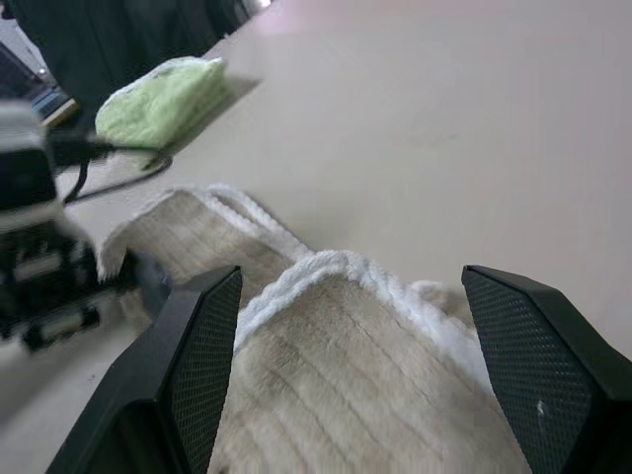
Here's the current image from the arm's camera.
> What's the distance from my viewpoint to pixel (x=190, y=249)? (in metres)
approximately 0.285 metres
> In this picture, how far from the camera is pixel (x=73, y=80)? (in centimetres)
approximately 88.6 centimetres
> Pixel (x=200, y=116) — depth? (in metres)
approximately 0.483 metres
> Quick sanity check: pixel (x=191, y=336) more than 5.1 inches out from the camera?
no
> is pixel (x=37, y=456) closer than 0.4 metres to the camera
yes
